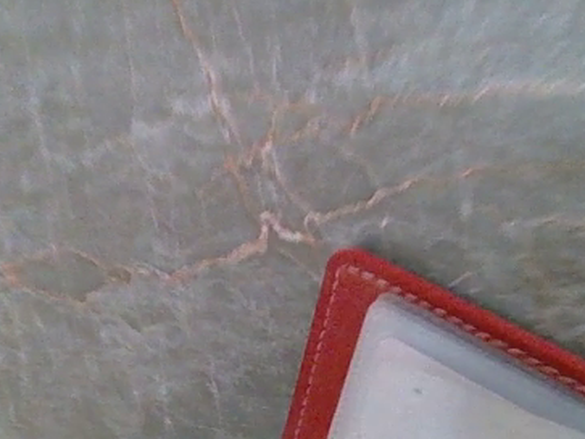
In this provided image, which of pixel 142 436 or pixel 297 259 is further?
pixel 142 436

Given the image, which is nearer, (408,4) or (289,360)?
(408,4)

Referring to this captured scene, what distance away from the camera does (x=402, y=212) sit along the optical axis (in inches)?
4.64

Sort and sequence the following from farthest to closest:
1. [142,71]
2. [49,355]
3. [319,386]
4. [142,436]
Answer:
[49,355], [142,436], [142,71], [319,386]

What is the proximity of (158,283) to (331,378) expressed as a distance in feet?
0.195

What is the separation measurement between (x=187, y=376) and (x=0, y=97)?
0.104 metres

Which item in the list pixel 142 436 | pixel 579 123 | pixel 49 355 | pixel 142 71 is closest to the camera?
pixel 579 123

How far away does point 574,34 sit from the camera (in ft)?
0.311

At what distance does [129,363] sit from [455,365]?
0.356 feet

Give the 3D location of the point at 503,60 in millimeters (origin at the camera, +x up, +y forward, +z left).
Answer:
(25, 102, -33)

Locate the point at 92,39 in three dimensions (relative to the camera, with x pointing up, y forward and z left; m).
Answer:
(0.045, 0.162, 0.050)

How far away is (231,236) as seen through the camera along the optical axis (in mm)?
146

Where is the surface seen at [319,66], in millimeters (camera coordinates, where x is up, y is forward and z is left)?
(29, 122, -5)

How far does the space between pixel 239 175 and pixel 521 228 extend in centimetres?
6.2

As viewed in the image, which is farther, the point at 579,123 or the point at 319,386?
the point at 319,386

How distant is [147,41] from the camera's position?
0.149m

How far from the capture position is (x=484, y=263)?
0.361 ft

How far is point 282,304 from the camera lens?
14.1 cm

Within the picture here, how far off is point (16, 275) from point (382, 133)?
15.1 cm

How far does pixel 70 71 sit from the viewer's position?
17.0 cm

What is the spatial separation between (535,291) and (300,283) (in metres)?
0.050

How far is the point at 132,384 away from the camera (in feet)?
0.607

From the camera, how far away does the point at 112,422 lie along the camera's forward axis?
0.647ft
